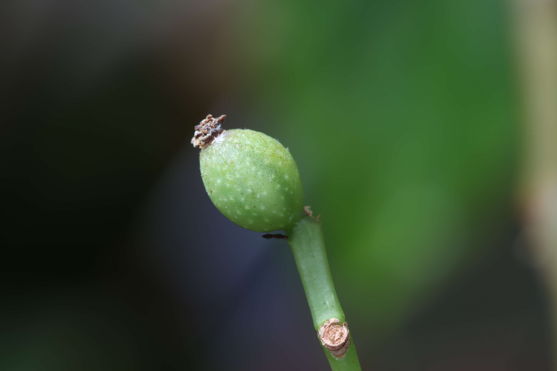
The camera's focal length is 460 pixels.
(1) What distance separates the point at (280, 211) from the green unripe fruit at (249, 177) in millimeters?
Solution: 4 mm.
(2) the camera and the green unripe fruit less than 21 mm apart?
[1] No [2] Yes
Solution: 1
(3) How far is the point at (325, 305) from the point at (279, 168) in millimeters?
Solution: 13 mm.
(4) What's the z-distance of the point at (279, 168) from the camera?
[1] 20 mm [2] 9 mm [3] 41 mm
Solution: 3
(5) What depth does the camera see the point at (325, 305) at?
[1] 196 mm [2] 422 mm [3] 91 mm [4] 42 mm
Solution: 4
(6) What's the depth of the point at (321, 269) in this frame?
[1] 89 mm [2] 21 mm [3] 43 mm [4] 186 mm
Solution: 3
